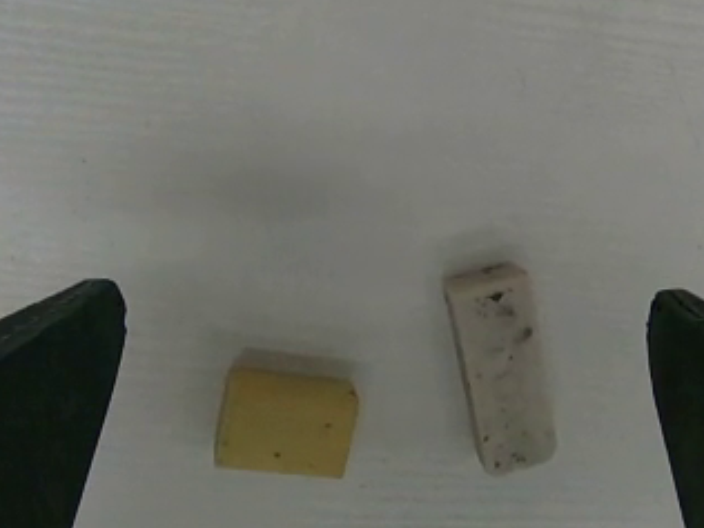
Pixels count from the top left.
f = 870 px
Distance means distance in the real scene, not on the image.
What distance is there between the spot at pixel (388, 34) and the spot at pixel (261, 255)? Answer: ~6.1cm
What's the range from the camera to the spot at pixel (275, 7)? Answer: ~19.5cm
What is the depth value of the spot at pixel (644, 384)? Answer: ~24.1cm
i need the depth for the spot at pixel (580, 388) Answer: ~23.8cm
